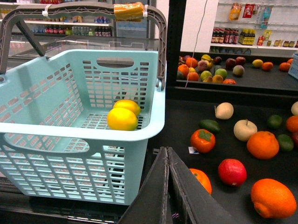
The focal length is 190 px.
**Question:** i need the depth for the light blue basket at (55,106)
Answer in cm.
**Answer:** 44.4 centimeters.

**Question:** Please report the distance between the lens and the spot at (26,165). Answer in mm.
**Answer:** 264 millimeters.

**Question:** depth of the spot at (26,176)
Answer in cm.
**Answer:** 28.6 centimeters.

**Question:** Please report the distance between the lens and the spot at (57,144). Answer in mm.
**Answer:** 441 millimeters.

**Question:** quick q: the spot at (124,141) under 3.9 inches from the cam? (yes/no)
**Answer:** No.

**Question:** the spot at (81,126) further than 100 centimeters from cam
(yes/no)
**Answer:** No.

